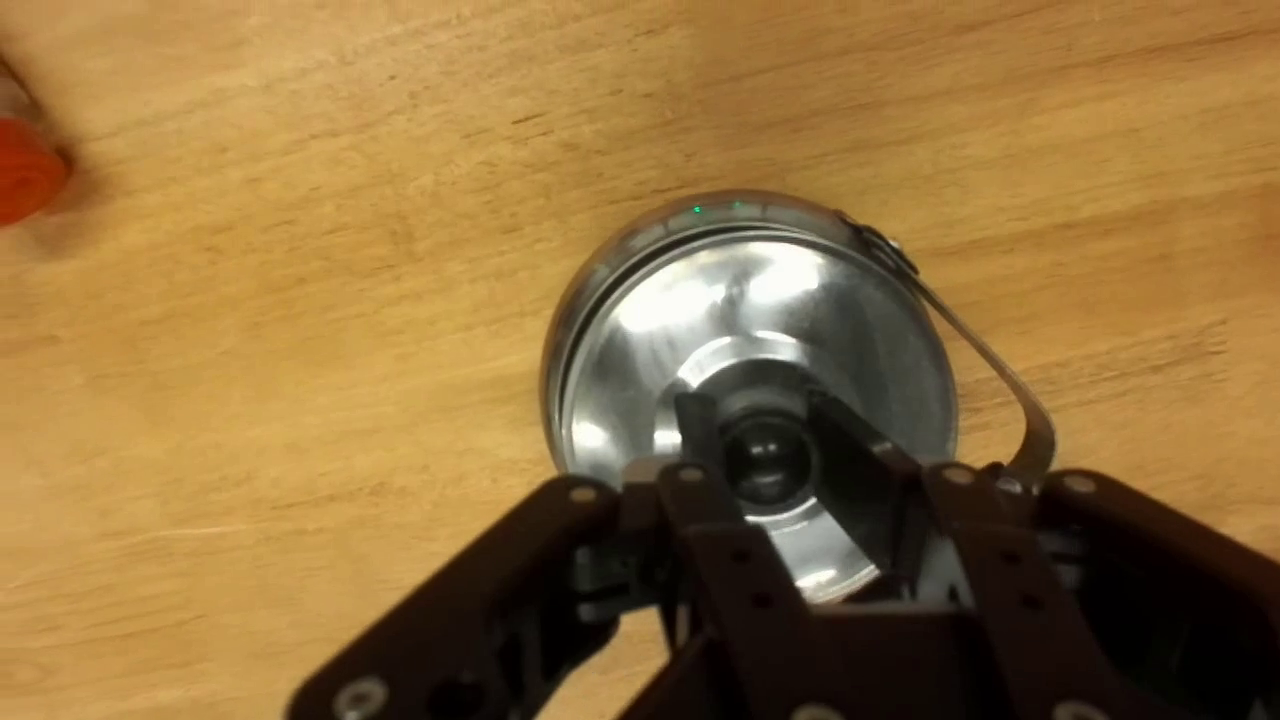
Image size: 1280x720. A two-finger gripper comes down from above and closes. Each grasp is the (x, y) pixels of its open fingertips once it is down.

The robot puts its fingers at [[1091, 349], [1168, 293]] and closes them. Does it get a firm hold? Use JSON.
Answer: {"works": false, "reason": "misses"}

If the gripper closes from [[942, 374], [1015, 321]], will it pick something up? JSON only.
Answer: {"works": true}

